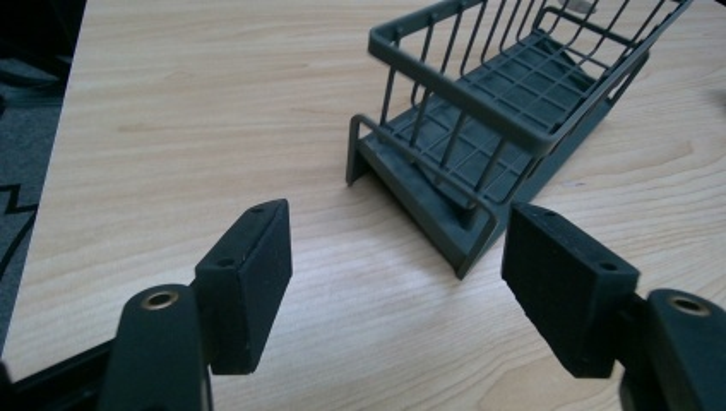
depth reading for the spot at pixel (290, 355): 0.178 m
camera-to-spot at pixel (630, 190) distance: 0.274 m
range to the spot at pixel (220, 76): 0.297 m
